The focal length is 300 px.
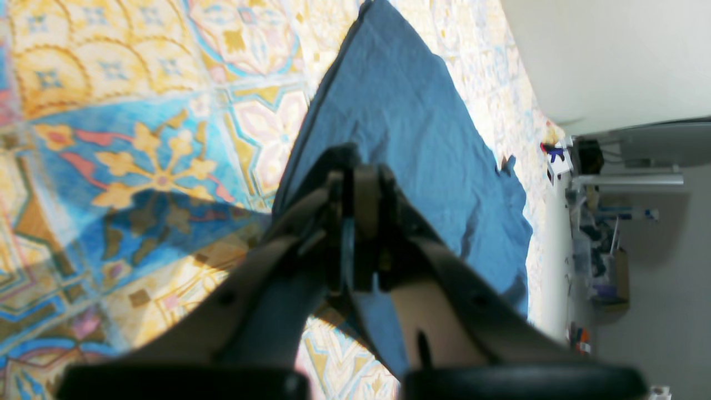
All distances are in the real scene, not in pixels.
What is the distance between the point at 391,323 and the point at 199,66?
25.9 centimetres

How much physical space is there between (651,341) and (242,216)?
2439mm

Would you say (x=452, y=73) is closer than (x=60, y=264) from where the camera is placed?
No

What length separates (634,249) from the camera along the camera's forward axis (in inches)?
73.12

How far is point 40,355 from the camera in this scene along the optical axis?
0.429ft

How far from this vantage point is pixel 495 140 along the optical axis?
23.92 inches

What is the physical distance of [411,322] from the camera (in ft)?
0.284

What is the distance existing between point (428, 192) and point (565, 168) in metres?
0.945

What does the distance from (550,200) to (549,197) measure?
0.037 feet

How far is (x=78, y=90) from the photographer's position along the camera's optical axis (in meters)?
0.147

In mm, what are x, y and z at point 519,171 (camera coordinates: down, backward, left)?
(-78, -729, -386)

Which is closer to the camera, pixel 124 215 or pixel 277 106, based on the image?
pixel 124 215

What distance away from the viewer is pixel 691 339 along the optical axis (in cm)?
161.1

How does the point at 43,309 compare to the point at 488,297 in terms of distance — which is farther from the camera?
the point at 43,309

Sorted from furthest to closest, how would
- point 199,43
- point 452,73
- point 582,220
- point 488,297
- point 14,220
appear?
1. point 582,220
2. point 452,73
3. point 199,43
4. point 14,220
5. point 488,297

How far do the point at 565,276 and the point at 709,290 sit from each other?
127.5 cm

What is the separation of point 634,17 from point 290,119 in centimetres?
81.5

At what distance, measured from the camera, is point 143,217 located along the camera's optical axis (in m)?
0.163

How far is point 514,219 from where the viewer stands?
643mm

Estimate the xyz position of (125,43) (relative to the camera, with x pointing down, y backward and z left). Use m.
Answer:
(-0.087, -0.162, 0.127)

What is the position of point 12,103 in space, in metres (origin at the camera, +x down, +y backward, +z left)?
(-0.044, -0.130, 0.154)

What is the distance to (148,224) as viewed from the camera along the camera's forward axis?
165 mm

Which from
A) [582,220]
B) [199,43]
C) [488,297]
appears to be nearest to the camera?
[488,297]
